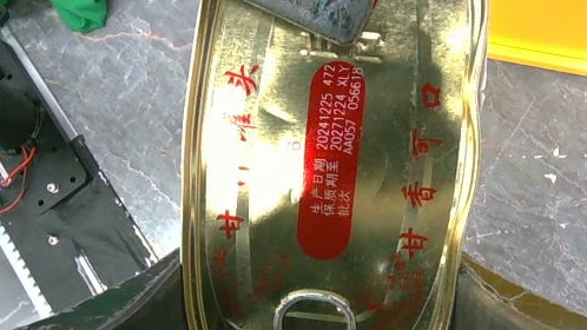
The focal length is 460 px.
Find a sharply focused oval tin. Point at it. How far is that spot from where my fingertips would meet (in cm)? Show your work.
Where the fingertips would meet: at (318, 250), depth ~ 14.9 cm
Sharply focused oval tin: at (330, 158), depth ~ 11.1 cm
Ahead = object depth - fingertip depth = 11.1 - 14.9 = -3.8 cm
Right of the fingertips ~ 0.3 cm
Down from the fingertips ~ -2.6 cm
Distance = sqrt(ahead**2 + right**2 + down**2) = sqrt((-3.8)**2 + 0.3**2 + (-2.6)**2) = 4.6 cm
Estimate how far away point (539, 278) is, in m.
0.419
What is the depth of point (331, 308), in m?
0.112
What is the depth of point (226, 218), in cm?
11.3
